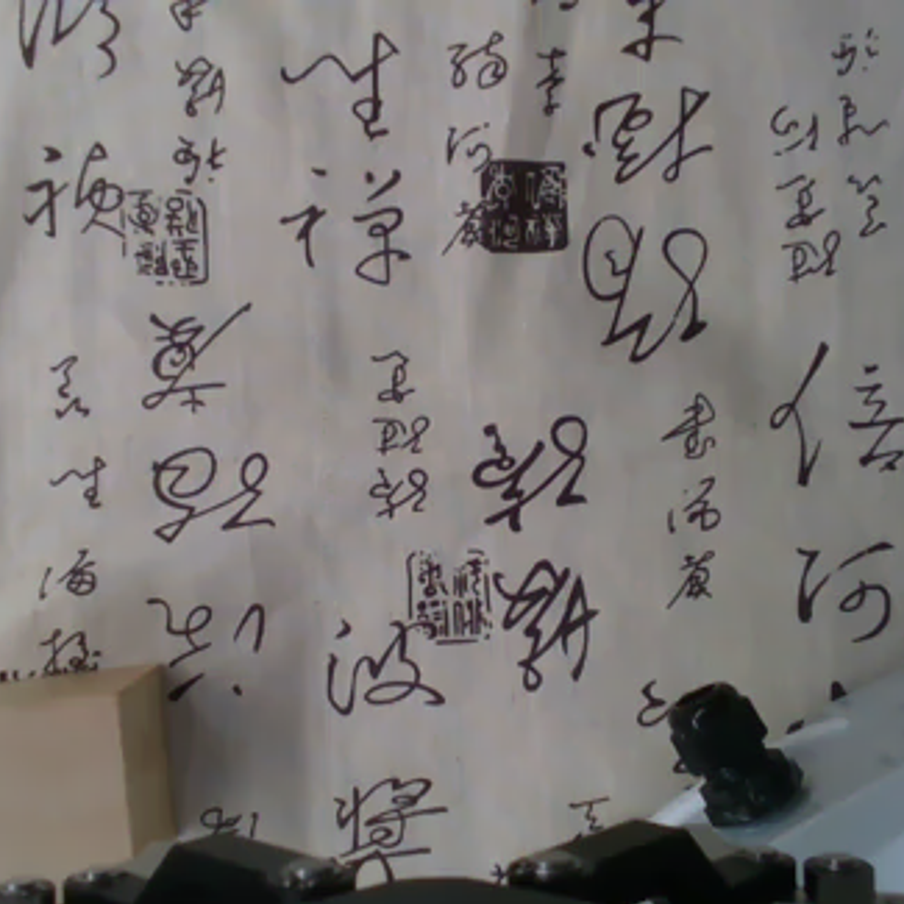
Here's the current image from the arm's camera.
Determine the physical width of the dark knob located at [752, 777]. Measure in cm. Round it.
2
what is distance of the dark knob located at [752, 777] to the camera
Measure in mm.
344
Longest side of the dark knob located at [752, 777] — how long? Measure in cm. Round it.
4
